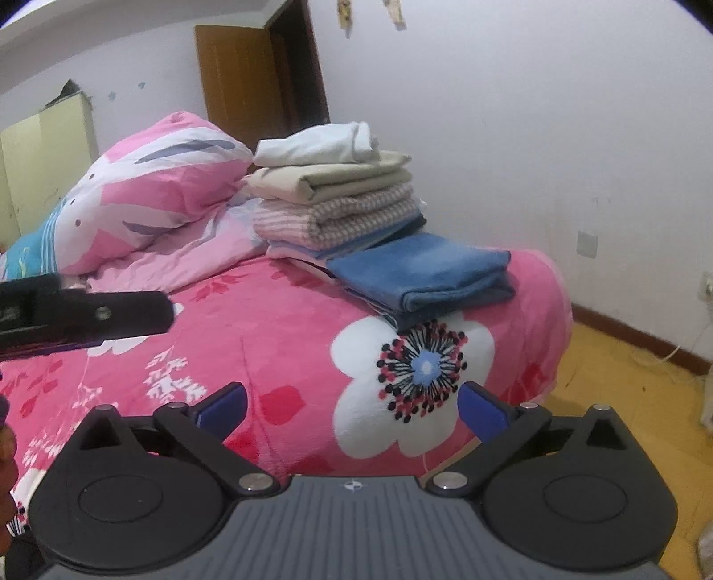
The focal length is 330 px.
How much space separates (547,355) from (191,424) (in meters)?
0.549

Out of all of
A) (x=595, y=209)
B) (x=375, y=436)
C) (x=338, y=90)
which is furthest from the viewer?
(x=338, y=90)

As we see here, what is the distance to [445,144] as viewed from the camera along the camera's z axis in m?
1.367

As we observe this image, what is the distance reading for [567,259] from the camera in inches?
42.86

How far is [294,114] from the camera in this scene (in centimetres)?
261.1

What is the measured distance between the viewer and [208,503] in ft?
0.154

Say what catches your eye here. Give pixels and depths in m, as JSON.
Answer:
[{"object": "door", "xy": [250, 75], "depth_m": 2.183}, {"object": "wall", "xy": [534, 111], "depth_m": 0.940}, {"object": "folded blue cloth", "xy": [424, 277], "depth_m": 0.418}, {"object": "floor", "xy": [624, 401], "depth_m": 0.736}, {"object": "bright pink blanket", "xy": [276, 330], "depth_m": 0.463}]

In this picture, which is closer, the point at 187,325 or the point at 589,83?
the point at 187,325

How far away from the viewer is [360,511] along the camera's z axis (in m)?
0.049

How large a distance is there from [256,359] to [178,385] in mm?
111

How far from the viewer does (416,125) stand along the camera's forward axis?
1.449 m

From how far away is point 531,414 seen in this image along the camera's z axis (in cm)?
8.0

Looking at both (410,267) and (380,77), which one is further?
(380,77)

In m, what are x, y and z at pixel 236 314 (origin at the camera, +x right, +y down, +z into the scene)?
(-0.198, 0.015, 0.536)

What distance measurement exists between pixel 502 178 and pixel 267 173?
41.22 inches

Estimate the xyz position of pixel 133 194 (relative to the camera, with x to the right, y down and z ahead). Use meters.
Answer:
(-0.576, -0.290, 0.693)

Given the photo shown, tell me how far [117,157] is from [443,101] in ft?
4.294

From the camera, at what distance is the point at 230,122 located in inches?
86.18
